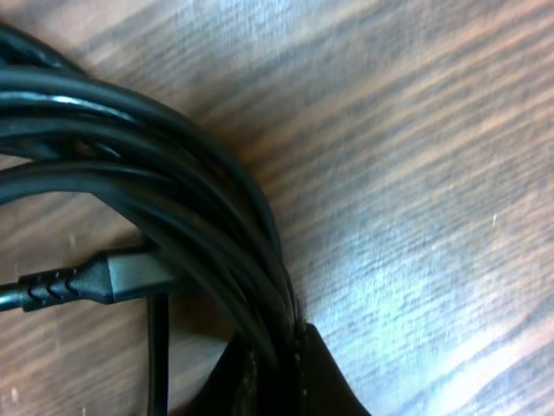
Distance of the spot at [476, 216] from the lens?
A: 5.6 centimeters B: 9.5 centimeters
B
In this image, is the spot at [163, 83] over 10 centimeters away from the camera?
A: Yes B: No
B
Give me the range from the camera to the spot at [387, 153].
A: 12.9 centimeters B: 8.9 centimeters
B
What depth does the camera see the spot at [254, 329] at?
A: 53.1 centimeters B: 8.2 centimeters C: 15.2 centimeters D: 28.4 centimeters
B
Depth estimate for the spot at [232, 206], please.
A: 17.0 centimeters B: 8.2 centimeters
B
